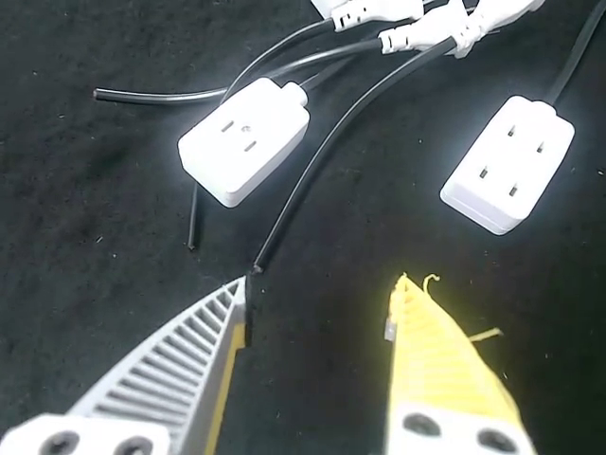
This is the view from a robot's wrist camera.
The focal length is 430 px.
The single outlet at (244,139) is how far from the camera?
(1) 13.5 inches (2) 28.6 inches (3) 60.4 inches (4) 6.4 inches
4
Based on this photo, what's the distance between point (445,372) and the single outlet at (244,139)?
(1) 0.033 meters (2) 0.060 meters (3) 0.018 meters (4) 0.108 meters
4
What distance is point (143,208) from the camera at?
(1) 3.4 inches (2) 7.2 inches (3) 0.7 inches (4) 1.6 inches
2
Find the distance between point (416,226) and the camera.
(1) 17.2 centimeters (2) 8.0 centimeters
1
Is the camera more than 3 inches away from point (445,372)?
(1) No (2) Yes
2
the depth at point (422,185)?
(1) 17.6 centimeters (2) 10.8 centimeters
1
